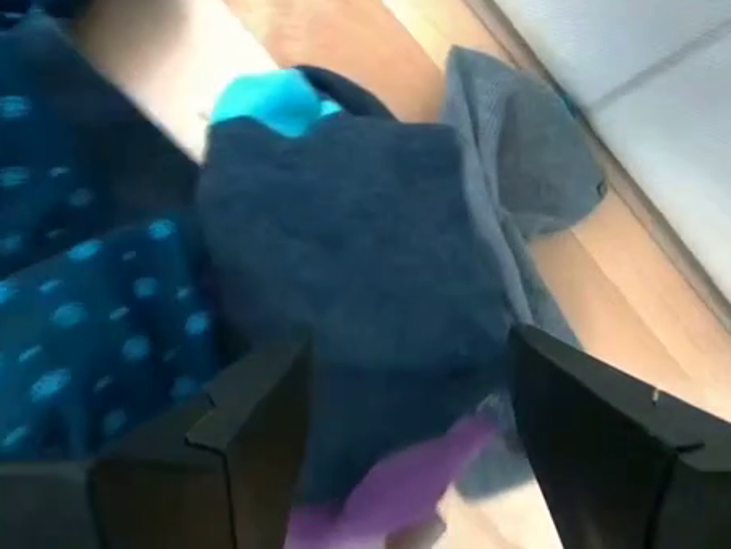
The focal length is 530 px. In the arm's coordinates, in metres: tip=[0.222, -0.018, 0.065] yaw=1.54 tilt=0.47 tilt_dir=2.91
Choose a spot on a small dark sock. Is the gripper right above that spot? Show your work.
Small dark sock: pixel (354, 258)
Spot straight below the gripper: (396, 339)
Offset right in the image ~ -0.011 m
Offset up in the image ~ 0.022 m
Image right, in the arm's axes = (cos(yaw), sin(yaw)) = (cos(1.54), sin(1.54)) = (0.031, 1.000)
Image up, in the arm's axes = (-sin(yaw), cos(yaw)) = (-1.000, 0.031)
Move = offset right * image right + offset up * image up = -0.011 * (0.031, 1.000) + 0.022 * (-1.000, 0.031) = (-0.022, -0.010) m
New position = tip + move = (0.222, -0.018) + (-0.022, -0.010) = (0.200, -0.028) m
Length of the move = sqrt((-0.022)**2 + (-0.010)**2) = 0.024 m
Lined up (within 0.02 m)? 0.024 >= 0.02, so no
